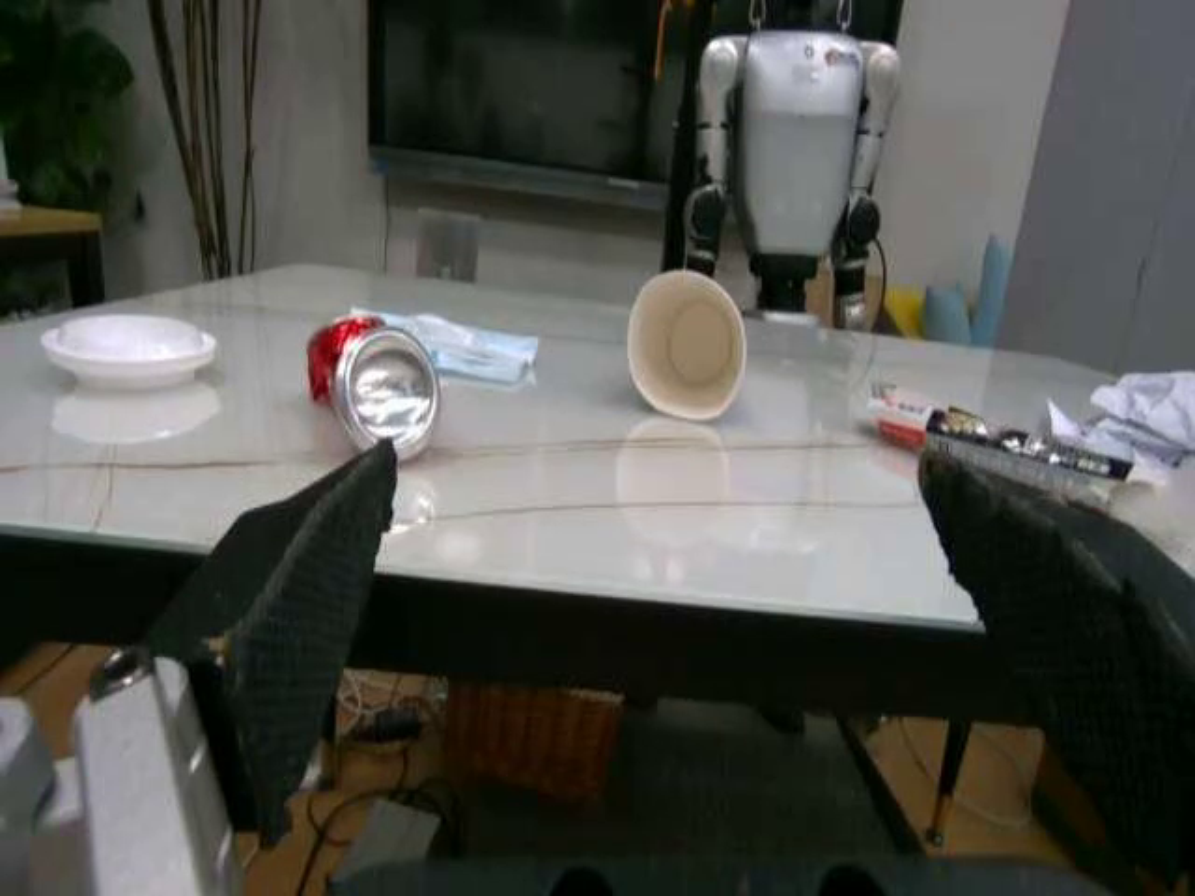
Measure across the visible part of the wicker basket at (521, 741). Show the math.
Physical size: about 29.1 cm
Endpoints: (447, 736), (613, 748)
Size in the image = sqrt((613 - 447)^2 + (748 - 736)^2) = 166 px
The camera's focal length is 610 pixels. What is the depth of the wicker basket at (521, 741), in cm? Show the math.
Distance from the camera = focal length * physical size / size in the image = 610 * 29.1 / 166 = 106.9 cm
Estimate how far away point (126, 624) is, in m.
0.26
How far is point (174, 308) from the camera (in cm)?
58.6
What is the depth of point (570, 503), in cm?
31.8
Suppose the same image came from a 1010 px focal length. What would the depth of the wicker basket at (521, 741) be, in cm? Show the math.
Distance from the camera = focal length * physical size / size in the image = 1010 * 29.1 / 166 = 177.1 cm
